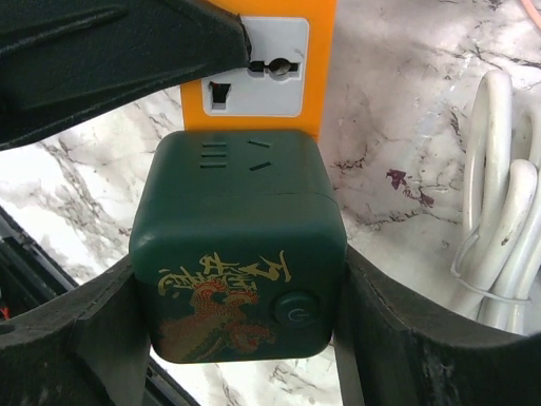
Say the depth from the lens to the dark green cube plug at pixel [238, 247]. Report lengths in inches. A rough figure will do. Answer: 4 inches
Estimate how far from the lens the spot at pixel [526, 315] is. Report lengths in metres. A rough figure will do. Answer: 0.18 metres
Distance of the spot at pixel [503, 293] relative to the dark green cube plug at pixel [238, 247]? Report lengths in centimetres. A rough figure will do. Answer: 10 centimetres
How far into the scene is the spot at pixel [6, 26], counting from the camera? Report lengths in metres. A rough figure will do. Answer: 0.10 metres
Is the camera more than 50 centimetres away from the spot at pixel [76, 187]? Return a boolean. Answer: false
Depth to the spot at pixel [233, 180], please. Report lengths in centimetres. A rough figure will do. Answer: 12 centimetres
